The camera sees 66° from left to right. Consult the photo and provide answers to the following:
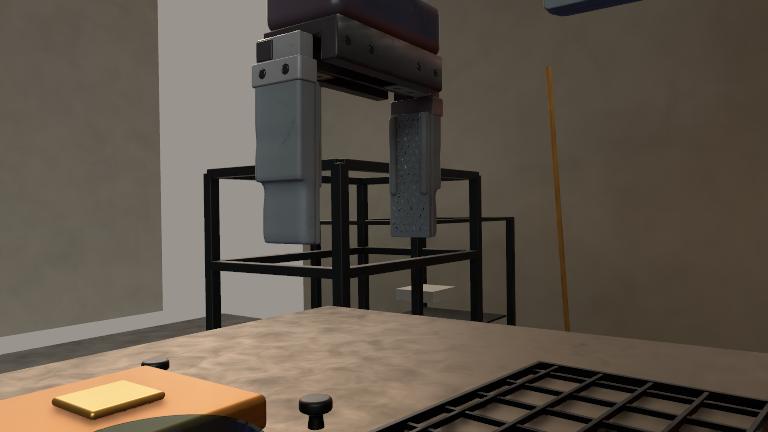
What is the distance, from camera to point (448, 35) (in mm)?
4293

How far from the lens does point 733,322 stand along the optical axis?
3.270 meters

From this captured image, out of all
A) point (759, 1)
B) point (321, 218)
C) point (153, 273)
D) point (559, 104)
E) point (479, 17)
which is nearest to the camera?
point (759, 1)

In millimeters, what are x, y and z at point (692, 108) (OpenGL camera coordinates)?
(1760, 613, -3372)

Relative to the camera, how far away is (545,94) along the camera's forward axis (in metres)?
3.876

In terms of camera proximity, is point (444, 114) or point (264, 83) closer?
point (264, 83)

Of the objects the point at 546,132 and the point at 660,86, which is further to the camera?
the point at 546,132

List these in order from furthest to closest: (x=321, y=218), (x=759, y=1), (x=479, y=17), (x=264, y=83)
1. (x=321, y=218)
2. (x=479, y=17)
3. (x=759, y=1)
4. (x=264, y=83)

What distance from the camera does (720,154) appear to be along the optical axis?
329.4cm

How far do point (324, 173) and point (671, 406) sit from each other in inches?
174.90

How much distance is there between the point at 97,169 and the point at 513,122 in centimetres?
436.5

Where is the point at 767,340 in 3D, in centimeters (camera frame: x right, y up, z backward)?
(206.2, -66.9, -317.8)

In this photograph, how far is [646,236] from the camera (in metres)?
3.526

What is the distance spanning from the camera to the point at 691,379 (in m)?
0.799

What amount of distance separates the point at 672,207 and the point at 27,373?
11.141 ft

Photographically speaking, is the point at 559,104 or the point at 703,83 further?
the point at 559,104

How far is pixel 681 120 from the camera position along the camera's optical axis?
340.6cm

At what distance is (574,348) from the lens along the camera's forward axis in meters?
0.985

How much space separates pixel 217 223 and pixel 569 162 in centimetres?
239.9

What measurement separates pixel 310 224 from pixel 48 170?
249.00 inches

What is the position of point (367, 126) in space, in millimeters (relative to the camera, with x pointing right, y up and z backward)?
(-132, 717, -4739)

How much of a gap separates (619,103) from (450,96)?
1.189m

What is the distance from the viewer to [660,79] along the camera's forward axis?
3.468 m
